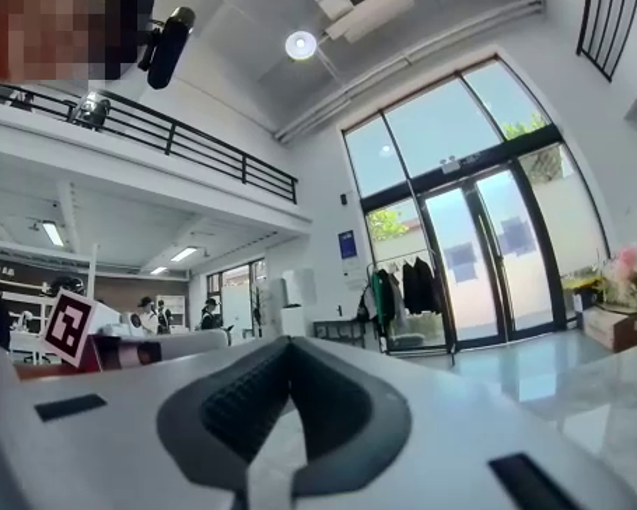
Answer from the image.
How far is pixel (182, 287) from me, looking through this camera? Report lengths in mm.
Around 5881 millimetres.

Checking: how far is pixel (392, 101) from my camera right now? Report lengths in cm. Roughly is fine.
Around 346 centimetres.

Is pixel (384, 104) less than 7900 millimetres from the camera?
Yes.

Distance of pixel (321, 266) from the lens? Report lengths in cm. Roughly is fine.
Around 377 centimetres.

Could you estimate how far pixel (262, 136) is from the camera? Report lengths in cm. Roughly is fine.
Around 399 centimetres.

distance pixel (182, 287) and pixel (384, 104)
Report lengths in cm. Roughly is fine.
Around 734 centimetres.

